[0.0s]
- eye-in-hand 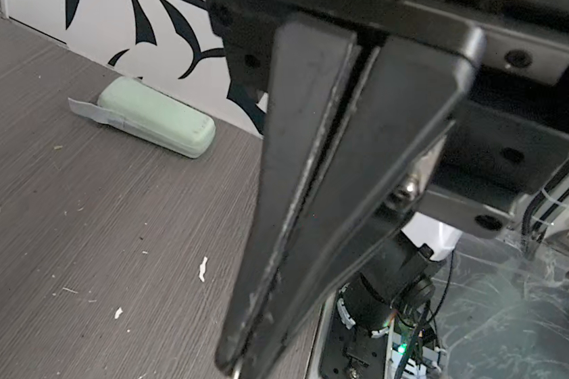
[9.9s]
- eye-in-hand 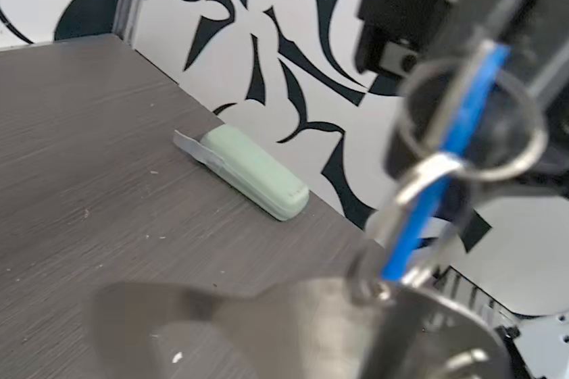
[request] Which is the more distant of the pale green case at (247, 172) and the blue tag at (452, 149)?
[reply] The pale green case.
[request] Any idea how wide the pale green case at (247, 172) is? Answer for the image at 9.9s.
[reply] ~7.2cm.
